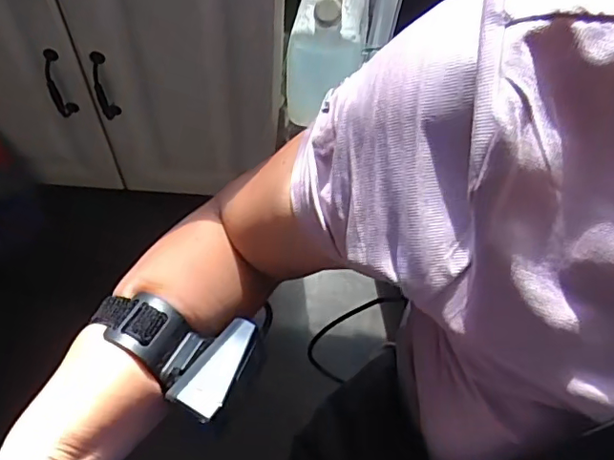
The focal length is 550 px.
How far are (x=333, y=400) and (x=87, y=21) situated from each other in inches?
19.71

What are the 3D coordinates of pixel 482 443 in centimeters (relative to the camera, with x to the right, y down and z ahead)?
(7.4, 9.0, 24.5)

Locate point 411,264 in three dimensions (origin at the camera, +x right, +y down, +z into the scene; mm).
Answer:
(40, 13, 220)

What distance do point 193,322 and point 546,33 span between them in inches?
9.50

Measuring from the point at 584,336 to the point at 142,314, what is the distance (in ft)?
0.728

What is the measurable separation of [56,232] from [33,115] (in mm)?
200

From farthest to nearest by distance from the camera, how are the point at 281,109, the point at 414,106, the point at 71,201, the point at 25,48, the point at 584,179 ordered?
1. the point at 281,109
2. the point at 71,201
3. the point at 25,48
4. the point at 414,106
5. the point at 584,179

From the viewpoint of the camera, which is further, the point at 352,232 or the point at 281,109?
the point at 281,109

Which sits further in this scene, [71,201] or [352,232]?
[71,201]

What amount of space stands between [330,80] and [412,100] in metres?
0.808

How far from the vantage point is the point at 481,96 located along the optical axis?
183mm

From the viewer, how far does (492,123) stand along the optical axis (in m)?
0.181

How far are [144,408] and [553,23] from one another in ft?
0.889

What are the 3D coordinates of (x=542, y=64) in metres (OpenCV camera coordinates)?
(0.075, -0.053, 0.181)

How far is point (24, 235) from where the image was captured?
85.9cm

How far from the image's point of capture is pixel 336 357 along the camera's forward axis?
2.059 ft

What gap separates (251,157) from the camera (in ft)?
2.770

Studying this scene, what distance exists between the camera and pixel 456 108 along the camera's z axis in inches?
7.88

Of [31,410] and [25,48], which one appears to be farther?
[31,410]

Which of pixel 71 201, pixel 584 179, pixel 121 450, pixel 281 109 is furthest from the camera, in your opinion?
pixel 281 109

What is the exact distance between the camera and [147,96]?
724 millimetres

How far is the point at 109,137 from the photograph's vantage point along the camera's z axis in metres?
0.806

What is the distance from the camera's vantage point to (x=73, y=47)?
2.155ft
